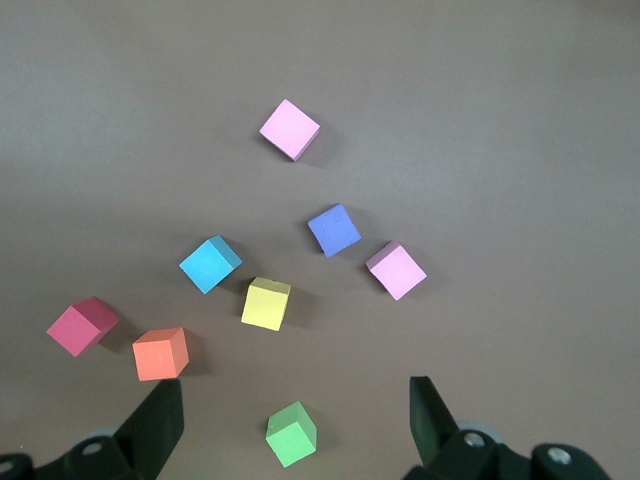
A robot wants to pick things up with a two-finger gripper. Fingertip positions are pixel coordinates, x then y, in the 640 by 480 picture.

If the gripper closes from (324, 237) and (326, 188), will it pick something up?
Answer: No

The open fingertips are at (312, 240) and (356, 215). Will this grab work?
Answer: Yes

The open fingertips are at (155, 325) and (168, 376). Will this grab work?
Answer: Yes

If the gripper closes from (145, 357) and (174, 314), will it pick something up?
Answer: No

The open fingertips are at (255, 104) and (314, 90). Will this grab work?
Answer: No

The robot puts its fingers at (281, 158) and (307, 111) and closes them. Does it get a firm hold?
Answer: Yes

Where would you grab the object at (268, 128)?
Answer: [[268, 114], [313, 150]]

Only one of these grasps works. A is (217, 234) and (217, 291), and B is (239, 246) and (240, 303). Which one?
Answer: A

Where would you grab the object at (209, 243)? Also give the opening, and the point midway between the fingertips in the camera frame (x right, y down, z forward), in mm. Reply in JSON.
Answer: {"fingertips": [[198, 244], [228, 281]], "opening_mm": 73, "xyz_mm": [-169, 33, 600]}

